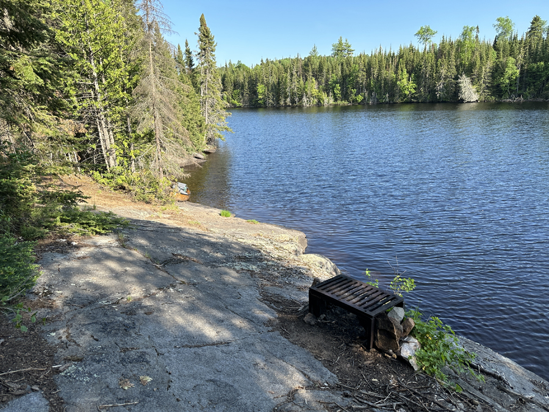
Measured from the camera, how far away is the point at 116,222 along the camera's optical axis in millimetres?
11242

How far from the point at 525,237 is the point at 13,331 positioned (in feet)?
63.7

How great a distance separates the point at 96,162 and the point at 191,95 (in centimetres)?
1868

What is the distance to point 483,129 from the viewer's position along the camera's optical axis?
4950 centimetres

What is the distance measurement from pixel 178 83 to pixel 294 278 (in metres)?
14.8

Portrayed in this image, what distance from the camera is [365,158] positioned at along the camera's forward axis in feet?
123

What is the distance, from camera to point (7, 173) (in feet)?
23.7

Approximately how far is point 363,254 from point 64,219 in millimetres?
11973

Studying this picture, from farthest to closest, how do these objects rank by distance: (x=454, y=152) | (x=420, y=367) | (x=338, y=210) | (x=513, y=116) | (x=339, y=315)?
1. (x=513, y=116)
2. (x=454, y=152)
3. (x=338, y=210)
4. (x=339, y=315)
5. (x=420, y=367)

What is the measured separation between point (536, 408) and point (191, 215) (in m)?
15.2

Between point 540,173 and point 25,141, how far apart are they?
32564 millimetres

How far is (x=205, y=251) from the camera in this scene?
35.9 feet

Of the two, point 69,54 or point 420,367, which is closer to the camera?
point 420,367

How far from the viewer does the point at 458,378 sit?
5.82 m

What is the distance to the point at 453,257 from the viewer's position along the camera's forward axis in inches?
579

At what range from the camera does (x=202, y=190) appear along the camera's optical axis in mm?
28906

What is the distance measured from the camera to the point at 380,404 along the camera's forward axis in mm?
4742

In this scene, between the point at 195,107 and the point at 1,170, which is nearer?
the point at 1,170

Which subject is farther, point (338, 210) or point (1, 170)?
point (338, 210)

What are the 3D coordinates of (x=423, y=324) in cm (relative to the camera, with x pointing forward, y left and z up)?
(607, -269, -215)

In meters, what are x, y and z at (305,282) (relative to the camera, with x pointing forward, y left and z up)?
(9.88, -0.93, -2.25)

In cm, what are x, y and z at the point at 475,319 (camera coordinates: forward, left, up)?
(1076, -646, -365)

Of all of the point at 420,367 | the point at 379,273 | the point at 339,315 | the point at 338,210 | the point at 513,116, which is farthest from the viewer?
the point at 513,116
